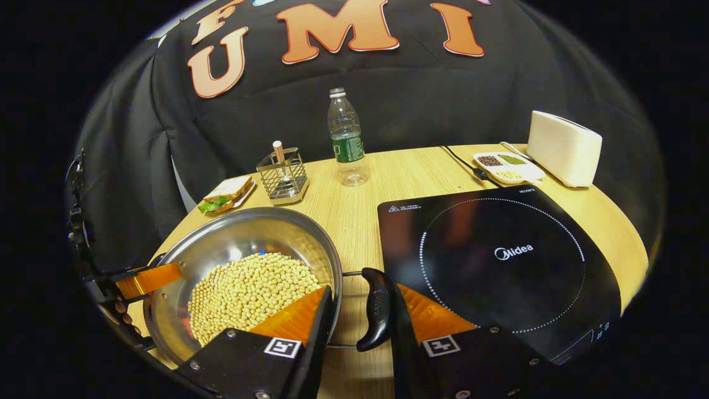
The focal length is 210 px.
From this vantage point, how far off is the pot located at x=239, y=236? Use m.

about 0.25m

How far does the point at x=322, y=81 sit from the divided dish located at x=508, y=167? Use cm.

about 56cm

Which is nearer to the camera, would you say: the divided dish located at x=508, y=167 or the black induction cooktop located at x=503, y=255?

the black induction cooktop

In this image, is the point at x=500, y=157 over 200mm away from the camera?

yes

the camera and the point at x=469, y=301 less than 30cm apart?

yes

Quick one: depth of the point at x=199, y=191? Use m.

about 0.71m

